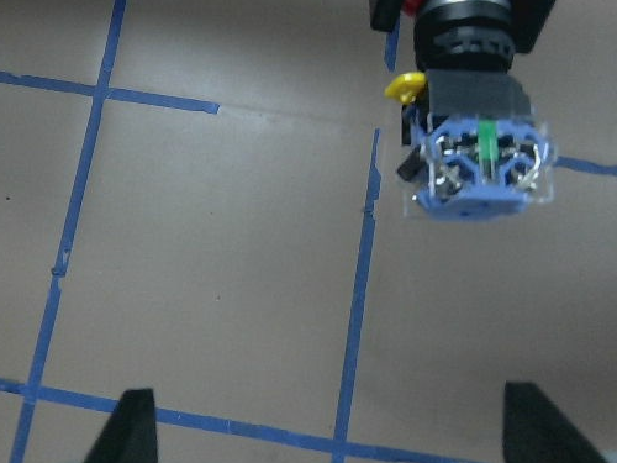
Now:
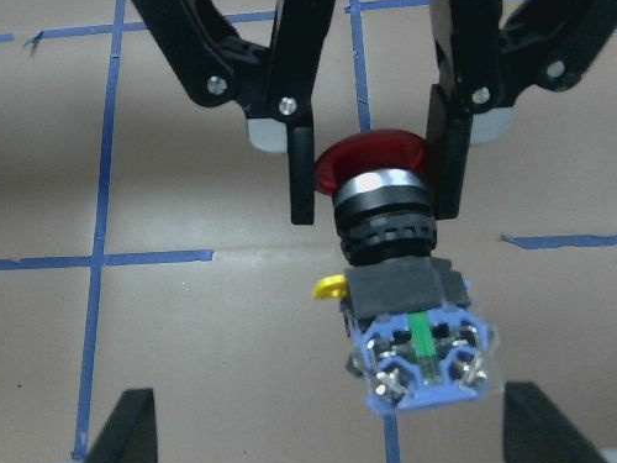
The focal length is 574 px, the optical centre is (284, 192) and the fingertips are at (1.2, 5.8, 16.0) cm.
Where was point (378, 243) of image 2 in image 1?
[460, 53]
